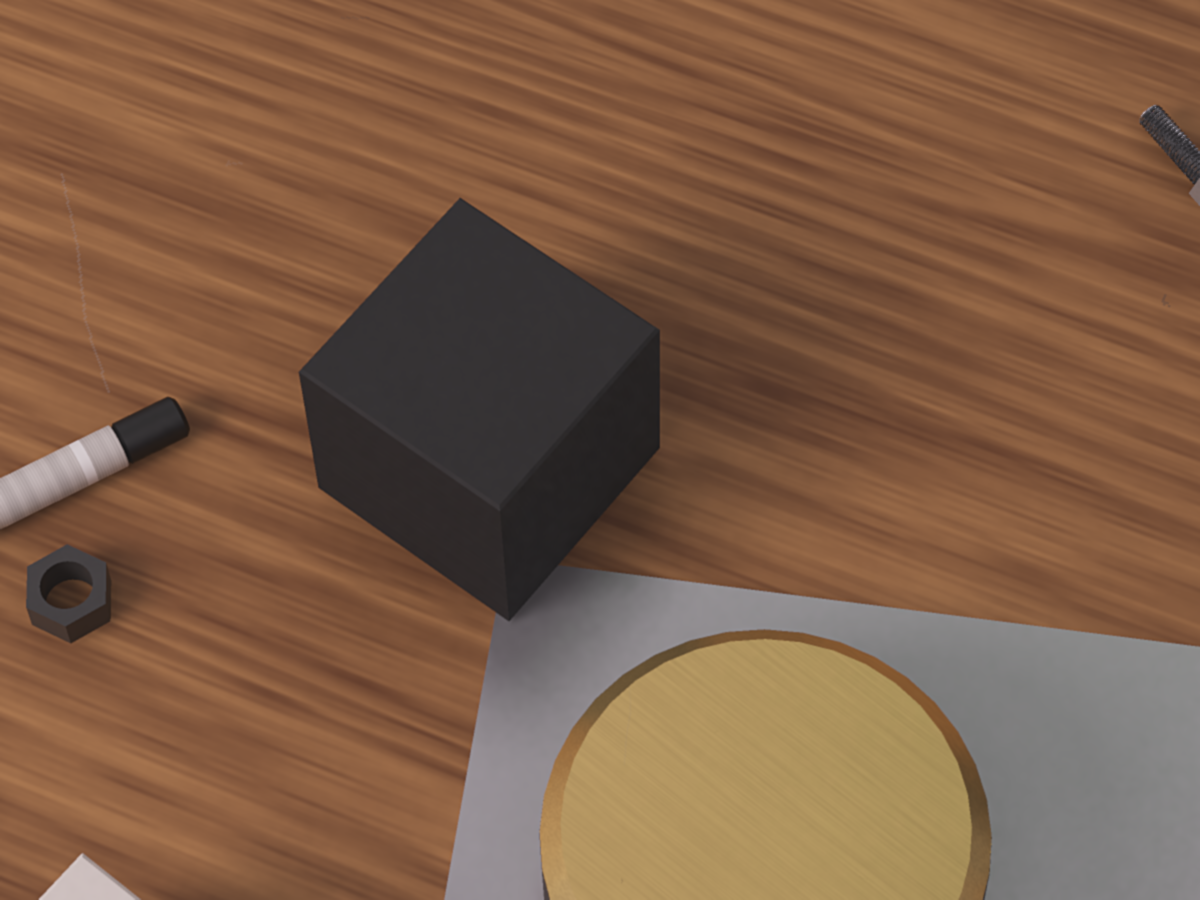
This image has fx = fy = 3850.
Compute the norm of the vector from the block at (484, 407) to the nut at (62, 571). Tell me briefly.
Approximately 10.0cm.
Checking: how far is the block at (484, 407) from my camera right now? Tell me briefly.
About 74.6cm from the camera.
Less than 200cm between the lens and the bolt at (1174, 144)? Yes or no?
yes
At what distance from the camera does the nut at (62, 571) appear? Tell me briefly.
Around 78.4cm.
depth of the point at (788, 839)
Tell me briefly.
71.9cm or so.
